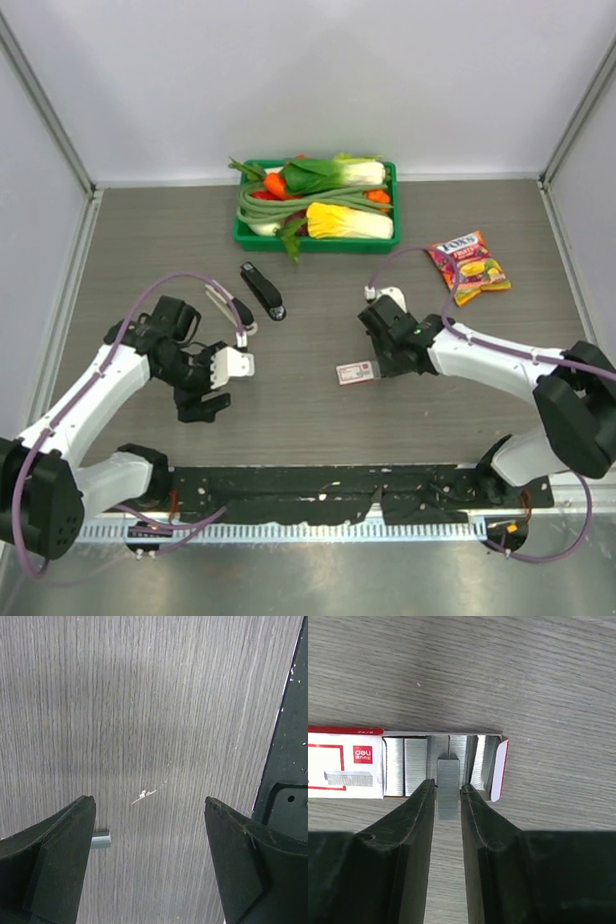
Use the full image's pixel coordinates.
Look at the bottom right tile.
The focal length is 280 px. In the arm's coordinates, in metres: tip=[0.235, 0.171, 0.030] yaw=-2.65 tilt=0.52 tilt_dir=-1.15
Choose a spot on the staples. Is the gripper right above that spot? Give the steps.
Staples: at (448, 780)
Going straight down, the gripper lands at: (446, 782)
Error right in the picture ≈ 0.001 m
Error up in the picture ≈ 0.002 m
Picture right, in the arm's axes = (cos(yaw), sin(yaw)) = (cos(-2.65), sin(-2.65)) = (-0.882, -0.472)
Picture up, in the arm's axes = (-sin(yaw), cos(yaw)) = (0.472, -0.882)
Move = error right * picture right + error up * picture up = 0.001 * (-0.882, -0.472) + 0.002 * (0.472, -0.882) = (0.000, -0.002) m
Goal = tip + move = (0.235, 0.171) + (0.000, -0.002) = (0.235, 0.169) m
Distance to move = sqrt(0.000^2 + (-0.002)^2) = 0.002 m
Lined up (within 0.02 m)? 0.002 < 0.02, so yes
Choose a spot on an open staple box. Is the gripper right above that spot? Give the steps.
Open staple box: at (317, 761)
Going straight down, the gripper lands at: (446, 782)
Error right in the picture ≈ -0.068 m
Error up in the picture ≈ 0.015 m
Picture right, in the arm's axes = (cos(yaw), sin(yaw)) = (cos(-2.65), sin(-2.65)) = (-0.882, -0.472)
Picture up, in the arm's axes = (-sin(yaw), cos(yaw)) = (0.472, -0.882)
Move = error right * picture right + error up * picture up = -0.068 * (-0.882, -0.472) + 0.015 * (0.472, -0.882) = (0.067, 0.019) m
Goal = tip + move = (0.235, 0.171) + (0.067, 0.019) = (0.302, 0.190) m
Distance to move = sqrt(0.067^2 + 0.019^2) = 0.070 m
Lined up (within 0.02 m)? 0.070 >= 0.02, so no
